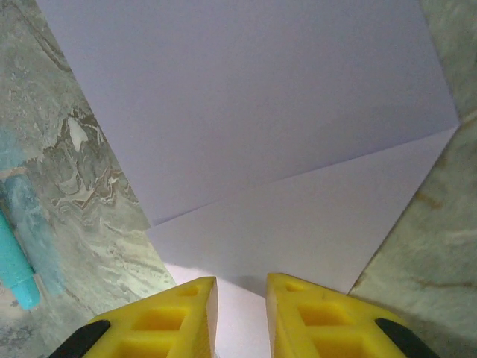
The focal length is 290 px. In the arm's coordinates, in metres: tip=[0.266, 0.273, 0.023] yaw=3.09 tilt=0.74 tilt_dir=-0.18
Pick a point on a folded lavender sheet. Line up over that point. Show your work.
Folded lavender sheet: at (253, 97)
Going straight down, the gripper lands at: (255, 279)
Offset right in the picture ≈ 0.000 m
Offset up in the picture ≈ 0.059 m
Picture right, in the arm's axes = (cos(yaw), sin(yaw)) = (cos(3.09), sin(3.09)) = (-0.999, 0.052)
Picture up, in the arm's axes = (-sin(yaw), cos(yaw)) = (-0.052, -0.999)
Move = offset right * picture right + offset up * picture up = 0.000 * (-0.999, 0.052) + 0.059 * (-0.052, -0.999) = (-0.003, -0.059) m
Goal = tip + move = (0.266, 0.273) + (-0.003, -0.059) = (0.263, 0.214) m
Length of the move = sqrt((-0.003)^2 + (-0.059)^2) = 0.059 m
Lined up already (within 0.02 m)? 0.059 >= 0.02, so no
